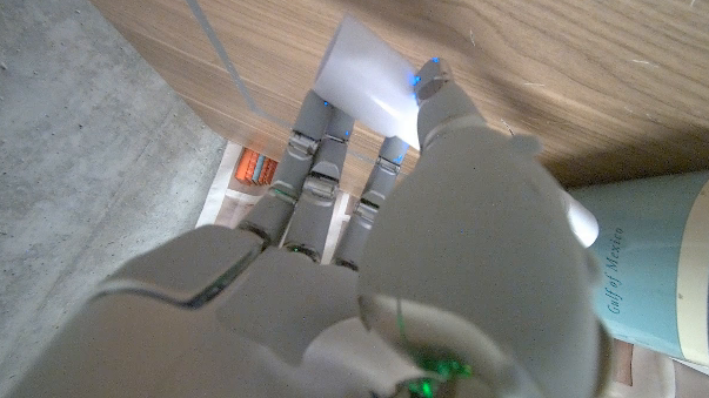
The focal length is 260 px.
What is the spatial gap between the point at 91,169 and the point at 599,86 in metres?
0.716

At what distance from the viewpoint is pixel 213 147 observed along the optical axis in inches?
30.19

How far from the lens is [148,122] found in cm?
56.0

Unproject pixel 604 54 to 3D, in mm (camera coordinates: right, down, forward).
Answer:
(163, -87, 164)

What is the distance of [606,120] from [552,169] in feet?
0.273

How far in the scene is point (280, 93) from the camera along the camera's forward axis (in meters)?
0.392

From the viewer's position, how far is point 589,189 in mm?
243

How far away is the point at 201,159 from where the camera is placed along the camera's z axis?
73.9cm

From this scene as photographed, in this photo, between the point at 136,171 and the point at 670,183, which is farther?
the point at 136,171

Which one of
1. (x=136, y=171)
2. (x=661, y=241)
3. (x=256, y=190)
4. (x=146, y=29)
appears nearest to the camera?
(x=661, y=241)

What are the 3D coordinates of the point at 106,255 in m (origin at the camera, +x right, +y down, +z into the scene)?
(-0.521, 0.111, 0.575)

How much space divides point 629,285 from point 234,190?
783 mm

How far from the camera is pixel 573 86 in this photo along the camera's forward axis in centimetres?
19.0

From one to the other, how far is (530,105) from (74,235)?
28.97 inches

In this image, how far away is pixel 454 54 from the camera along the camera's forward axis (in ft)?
0.697

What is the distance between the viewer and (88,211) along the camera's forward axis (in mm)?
513

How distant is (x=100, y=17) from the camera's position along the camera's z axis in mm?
425

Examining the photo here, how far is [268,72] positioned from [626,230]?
0.406 m

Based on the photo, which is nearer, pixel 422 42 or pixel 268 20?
pixel 422 42

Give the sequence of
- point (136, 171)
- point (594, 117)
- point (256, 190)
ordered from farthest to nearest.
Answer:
point (256, 190) > point (136, 171) > point (594, 117)

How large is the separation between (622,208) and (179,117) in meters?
0.772

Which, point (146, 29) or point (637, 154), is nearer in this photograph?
point (637, 154)

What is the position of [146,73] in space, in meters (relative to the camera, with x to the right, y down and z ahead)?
(-0.392, -0.219, 0.519)
